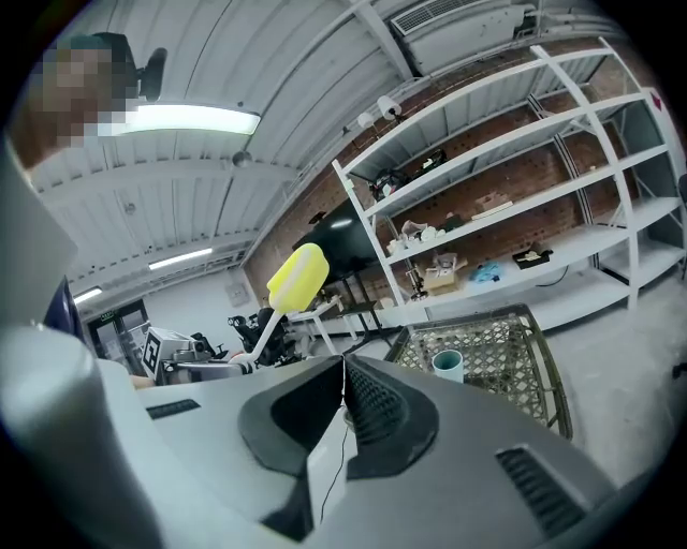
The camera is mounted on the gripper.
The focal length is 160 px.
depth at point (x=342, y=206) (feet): 5.0
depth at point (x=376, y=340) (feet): 6.9
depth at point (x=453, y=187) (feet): 4.2
